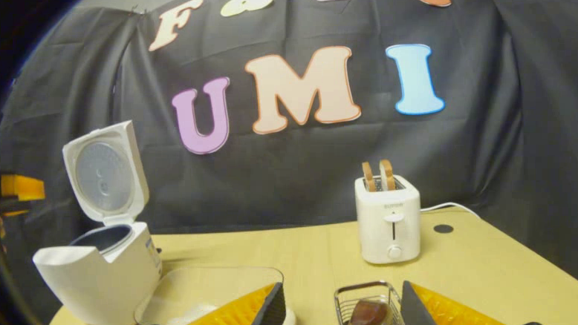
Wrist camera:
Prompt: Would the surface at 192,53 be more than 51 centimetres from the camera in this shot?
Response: yes

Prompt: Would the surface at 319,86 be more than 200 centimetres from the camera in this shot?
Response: no

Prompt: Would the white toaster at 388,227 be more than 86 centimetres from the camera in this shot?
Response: no

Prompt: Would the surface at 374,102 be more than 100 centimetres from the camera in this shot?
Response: no

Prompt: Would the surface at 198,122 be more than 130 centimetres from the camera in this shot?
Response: no

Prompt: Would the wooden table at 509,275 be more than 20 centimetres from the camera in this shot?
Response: yes

